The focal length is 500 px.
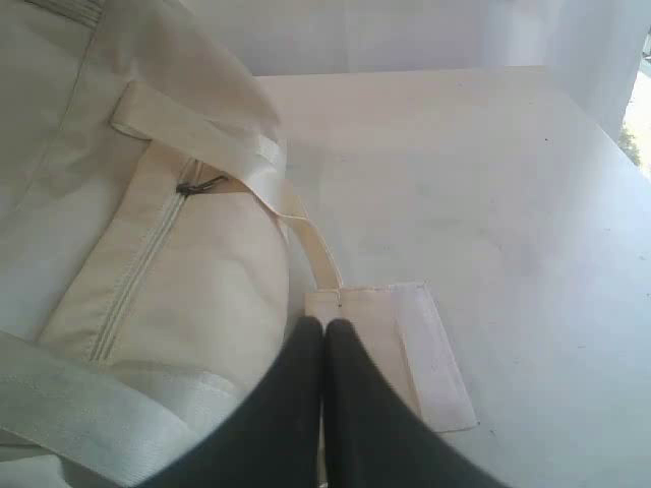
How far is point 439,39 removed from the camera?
2.332 ft

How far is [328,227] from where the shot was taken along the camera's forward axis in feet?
1.350

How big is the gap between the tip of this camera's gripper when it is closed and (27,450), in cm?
11.6

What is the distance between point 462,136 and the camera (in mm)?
531

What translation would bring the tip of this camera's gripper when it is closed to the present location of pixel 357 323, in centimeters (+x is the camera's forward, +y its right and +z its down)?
(20.2, 2.2, 3.3)

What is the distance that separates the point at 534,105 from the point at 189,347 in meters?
0.508

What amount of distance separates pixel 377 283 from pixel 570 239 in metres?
0.155

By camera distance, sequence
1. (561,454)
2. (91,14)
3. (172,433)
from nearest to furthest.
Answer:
(172,433) < (561,454) < (91,14)

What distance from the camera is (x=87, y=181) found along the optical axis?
31.1cm

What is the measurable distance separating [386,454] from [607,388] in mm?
266

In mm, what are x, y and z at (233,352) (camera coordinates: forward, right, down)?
(242, -44, 62)

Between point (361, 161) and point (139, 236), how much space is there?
27.0 cm

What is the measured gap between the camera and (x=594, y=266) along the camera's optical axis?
1.177ft

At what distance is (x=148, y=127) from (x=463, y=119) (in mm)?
358

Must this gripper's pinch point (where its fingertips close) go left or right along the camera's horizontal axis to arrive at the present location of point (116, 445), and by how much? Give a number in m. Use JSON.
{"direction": "left", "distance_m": 0.071}

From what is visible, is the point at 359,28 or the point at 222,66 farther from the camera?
the point at 359,28

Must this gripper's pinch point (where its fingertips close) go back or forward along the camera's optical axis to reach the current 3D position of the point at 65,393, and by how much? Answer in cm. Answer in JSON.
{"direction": "forward", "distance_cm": 6.3}

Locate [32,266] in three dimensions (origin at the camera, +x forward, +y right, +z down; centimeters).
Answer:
(25.2, -14.6, 2.2)

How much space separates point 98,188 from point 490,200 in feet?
1.008

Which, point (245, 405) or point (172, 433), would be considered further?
point (172, 433)

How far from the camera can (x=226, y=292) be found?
262mm

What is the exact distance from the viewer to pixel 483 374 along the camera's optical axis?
290 mm

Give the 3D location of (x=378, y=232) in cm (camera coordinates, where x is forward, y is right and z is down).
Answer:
(40.4, 4.4, 0.8)

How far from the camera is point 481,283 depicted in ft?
1.153

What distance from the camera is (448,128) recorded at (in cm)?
54.8

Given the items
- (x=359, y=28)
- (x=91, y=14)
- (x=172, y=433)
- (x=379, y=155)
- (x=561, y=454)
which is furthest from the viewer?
(x=359, y=28)

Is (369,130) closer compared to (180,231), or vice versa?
(180,231)
